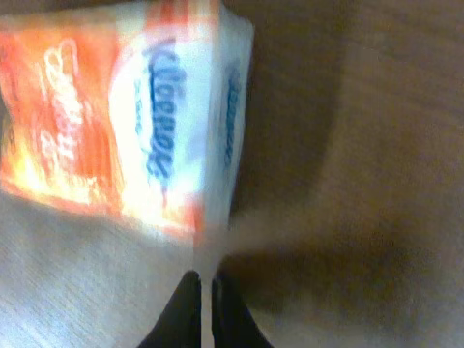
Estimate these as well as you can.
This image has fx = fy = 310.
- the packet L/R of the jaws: Left
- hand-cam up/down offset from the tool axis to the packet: Up by 6.2 cm
